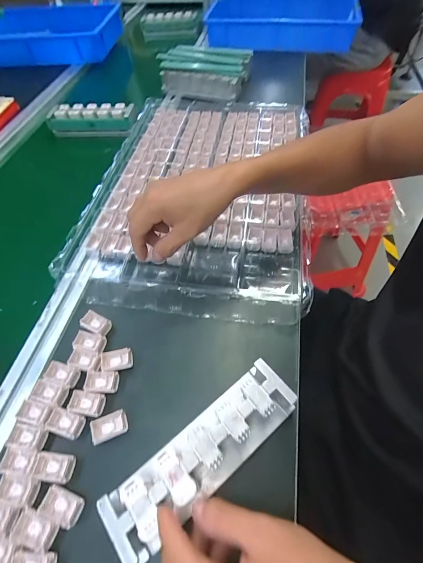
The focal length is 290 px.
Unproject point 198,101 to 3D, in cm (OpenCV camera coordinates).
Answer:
(-3.0, -41.7, 66.9)

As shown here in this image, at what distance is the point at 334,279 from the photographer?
1074mm

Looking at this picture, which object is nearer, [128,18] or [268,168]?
[268,168]

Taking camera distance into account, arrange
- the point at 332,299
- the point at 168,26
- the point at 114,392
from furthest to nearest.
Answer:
the point at 168,26 > the point at 332,299 > the point at 114,392

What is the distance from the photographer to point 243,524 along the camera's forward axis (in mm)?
215

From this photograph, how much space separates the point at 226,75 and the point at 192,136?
217mm

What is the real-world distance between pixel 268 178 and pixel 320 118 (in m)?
1.450

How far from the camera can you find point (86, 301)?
0.396 meters

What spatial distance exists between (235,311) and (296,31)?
0.885 meters

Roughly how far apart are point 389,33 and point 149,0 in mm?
1030

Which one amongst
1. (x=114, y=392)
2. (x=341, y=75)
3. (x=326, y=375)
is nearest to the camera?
(x=114, y=392)

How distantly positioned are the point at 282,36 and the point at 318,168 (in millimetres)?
713

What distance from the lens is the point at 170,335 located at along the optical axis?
367 millimetres

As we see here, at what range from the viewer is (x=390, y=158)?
343 mm

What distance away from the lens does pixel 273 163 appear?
1.111ft

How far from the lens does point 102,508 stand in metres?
0.244

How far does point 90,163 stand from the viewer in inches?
28.55

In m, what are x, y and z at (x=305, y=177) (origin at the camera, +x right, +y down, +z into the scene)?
(0.115, -0.128, 0.357)

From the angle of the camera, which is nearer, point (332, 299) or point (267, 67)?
point (332, 299)

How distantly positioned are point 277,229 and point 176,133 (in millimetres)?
312

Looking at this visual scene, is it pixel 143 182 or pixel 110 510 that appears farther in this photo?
pixel 143 182

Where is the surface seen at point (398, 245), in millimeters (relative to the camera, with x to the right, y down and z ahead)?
(478, -92, 743)

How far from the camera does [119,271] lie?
0.427m
